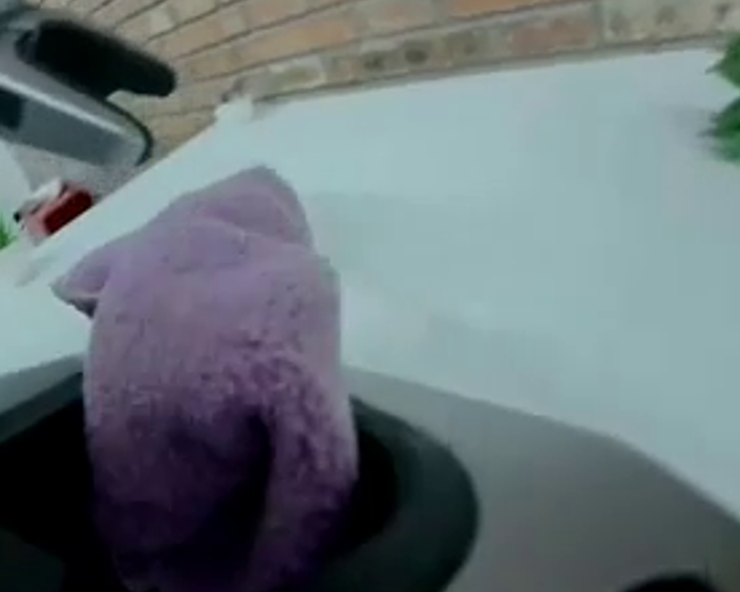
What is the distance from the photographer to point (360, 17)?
475 mm

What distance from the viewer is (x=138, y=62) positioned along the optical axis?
18.2cm

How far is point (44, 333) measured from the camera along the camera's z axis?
266 mm

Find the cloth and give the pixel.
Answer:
(215, 384)

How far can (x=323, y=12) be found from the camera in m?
0.48

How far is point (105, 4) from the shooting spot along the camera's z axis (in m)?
0.57

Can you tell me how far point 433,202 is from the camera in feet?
1.03

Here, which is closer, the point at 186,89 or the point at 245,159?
the point at 245,159

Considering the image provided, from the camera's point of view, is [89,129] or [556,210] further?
[556,210]

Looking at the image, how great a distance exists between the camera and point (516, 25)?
43.1 centimetres

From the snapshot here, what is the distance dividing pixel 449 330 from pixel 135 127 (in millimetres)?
182

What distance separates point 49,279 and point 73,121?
0.29 metres

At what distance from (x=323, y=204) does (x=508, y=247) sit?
0.15 m

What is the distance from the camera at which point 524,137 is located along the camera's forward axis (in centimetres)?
35.1

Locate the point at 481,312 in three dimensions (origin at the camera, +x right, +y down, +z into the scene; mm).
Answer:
(58, 9, 232)

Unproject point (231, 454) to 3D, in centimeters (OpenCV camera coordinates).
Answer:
(-2.4, 3.2, 7.9)

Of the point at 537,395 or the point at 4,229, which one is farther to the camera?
the point at 4,229

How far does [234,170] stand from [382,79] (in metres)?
0.26
